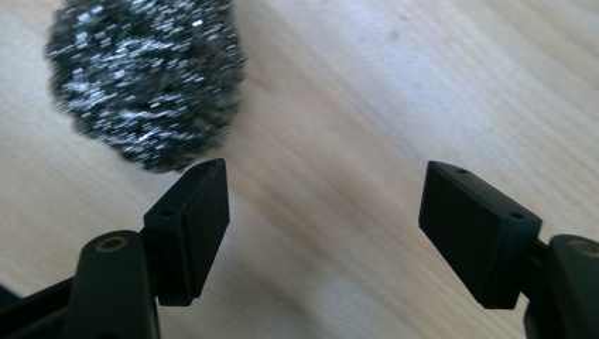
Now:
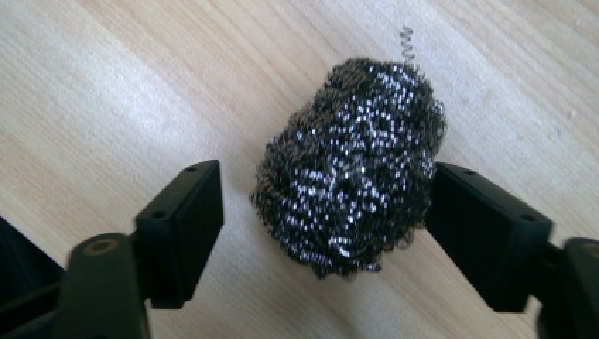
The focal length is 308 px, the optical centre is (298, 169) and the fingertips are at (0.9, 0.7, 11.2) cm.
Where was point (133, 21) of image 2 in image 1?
out of view
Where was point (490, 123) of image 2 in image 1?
[331, 27]
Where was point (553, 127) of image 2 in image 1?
[390, 29]
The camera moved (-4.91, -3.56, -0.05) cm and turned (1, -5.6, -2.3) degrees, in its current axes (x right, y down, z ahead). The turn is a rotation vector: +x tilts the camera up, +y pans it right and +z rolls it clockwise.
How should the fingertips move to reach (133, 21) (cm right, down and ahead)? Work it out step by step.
In image 1: out of view, so can't triangulate
Depth by eye ≈ 12.1 cm
Right of the camera = (x − centre x) × depth ÷ focal length = (133 − 298) × 12.1 ÷ 308 = -6.5 cm
Down from the camera = (y − centre y) × depth ÷ focal length = (21 − 169) × 12.1 ÷ 308 = -5.8 cm
From the fingertips = (right, down, depth) − fingertips = (-6.5, -5.8, 12.1) − (0.9, 0.7, 11.2) = (-7.4, -6.5, 0.9) cm
Between the fingers? no
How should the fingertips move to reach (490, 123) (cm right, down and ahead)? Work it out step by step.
In image 1: (331, 27)
Lens distortion: small
With the camera's turn undone = (331, 27) rotated by (-1, 5.6, 2.3) degrees = (367, 33)
Parallax in x = 367 − 490 = -123 px
Pixels from centre = 367 − 298 = 69 px
Depth = (focal length × move right − pixels from centre × move ahead) ÷ parallax = (308 × (-4.91) − 69 × (-0.05)) ÷ (-123) = (-1512.28 − (-3.45)) ÷ (-123) = -1508.83 ÷ (-123) = 12.3 cm
Right of the camera = (x − centre x) × depth ÷ focal length = (490 − 298) × 12.3 ÷ 308 = 7.7 cm
Down from the camera = (y − centre y) × depth ÷ focal length = (123 − 169) × 12.3 ÷ 308 = -1.8 cm
From the fingertips = (right, down, depth) − fingertips = (7.7, -1.8, 12.3) − (0.9, 0.7, 11.2) = (6.8, -2.5, 1.1) cm
Between the fingers? no
